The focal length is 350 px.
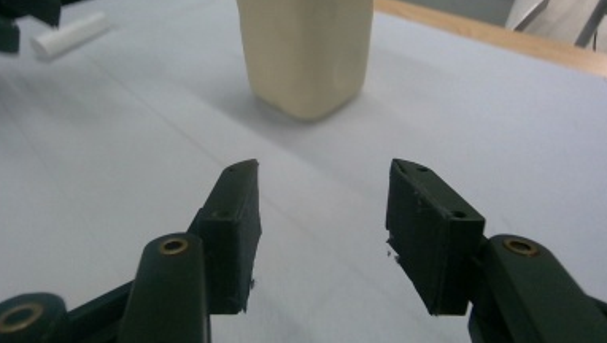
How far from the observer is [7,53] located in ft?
0.749

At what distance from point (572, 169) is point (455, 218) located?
22.2 centimetres

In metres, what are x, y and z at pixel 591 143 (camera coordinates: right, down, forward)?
(0.208, -0.020, 0.253)

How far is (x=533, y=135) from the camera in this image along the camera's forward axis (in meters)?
0.260

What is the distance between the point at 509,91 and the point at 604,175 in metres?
0.102

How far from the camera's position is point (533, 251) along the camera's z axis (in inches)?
2.66

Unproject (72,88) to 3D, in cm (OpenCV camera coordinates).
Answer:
(-22.6, -8.2, 32.8)

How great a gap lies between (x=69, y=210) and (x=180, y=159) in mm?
78

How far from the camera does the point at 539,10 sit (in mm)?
1894

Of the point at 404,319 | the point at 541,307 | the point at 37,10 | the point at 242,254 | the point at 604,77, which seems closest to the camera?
the point at 541,307

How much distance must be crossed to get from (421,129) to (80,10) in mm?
490

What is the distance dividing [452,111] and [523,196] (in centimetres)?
9.1

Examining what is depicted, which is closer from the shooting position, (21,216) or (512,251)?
(512,251)

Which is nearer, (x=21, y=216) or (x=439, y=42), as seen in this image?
(x=21, y=216)

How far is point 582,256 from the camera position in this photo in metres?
0.191

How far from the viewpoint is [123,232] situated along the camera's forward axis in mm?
209

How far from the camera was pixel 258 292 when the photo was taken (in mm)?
181

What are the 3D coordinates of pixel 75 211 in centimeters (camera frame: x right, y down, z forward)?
(-15.0, 2.7, 22.1)

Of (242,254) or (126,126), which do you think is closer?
(242,254)

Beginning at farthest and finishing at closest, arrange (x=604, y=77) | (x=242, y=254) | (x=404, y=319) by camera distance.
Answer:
(x=604, y=77) → (x=404, y=319) → (x=242, y=254)

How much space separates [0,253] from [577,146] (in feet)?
1.267

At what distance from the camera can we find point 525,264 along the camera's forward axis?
0.064 metres

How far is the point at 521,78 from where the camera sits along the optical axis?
0.315m
